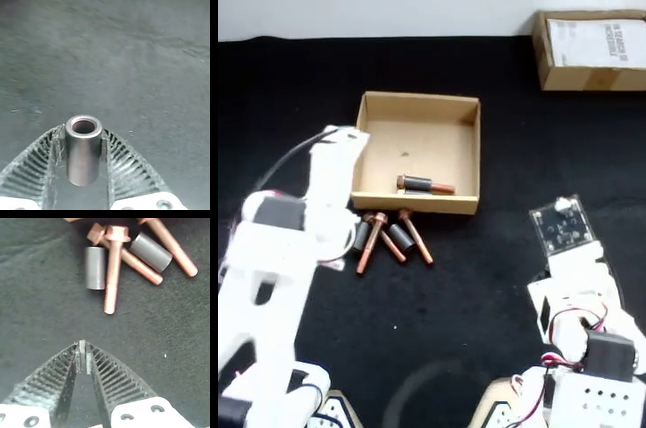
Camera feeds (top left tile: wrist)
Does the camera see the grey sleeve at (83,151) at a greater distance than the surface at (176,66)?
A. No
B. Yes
A
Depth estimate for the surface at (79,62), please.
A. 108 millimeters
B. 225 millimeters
B
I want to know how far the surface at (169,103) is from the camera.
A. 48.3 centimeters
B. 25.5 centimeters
B
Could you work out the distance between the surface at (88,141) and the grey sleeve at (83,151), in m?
0.006 meters.
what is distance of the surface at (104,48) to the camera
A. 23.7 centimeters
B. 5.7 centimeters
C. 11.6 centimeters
A
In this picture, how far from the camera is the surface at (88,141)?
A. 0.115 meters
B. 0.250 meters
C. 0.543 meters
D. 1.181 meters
A
